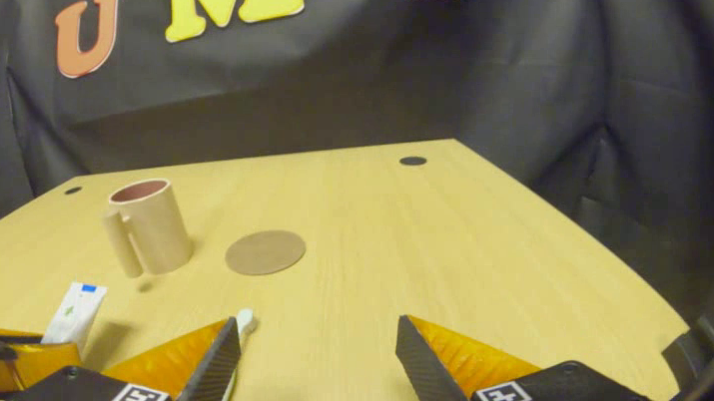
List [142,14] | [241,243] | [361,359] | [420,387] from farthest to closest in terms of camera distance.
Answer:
[142,14], [241,243], [361,359], [420,387]

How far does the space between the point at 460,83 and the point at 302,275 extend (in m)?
0.596

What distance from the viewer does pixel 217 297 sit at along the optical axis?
289 millimetres

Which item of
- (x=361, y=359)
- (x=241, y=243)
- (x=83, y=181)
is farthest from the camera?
(x=83, y=181)

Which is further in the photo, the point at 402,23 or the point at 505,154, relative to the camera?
the point at 505,154

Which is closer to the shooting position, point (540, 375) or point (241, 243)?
point (540, 375)

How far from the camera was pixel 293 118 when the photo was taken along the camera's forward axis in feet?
2.338

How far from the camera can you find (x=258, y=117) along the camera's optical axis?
27.72 inches

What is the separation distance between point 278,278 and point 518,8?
2.569 ft

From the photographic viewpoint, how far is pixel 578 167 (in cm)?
69.9

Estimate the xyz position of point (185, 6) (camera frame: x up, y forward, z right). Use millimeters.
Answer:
(556, 578, -420)

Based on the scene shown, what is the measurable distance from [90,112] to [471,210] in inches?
40.13

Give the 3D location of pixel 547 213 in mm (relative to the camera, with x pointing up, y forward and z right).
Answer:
(-26, 396, 272)

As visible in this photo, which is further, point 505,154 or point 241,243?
point 505,154

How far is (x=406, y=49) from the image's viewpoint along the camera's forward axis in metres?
0.630

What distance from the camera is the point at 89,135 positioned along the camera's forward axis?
2.281ft

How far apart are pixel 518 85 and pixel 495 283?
581mm

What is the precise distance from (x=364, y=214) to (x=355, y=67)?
415mm

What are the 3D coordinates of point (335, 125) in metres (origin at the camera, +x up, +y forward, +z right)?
(0.199, 0.725, -0.049)

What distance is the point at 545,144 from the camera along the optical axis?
0.694 metres

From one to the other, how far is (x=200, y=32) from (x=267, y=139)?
0.360 m

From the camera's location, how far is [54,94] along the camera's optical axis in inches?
25.18

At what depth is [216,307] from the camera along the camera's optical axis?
0.274m
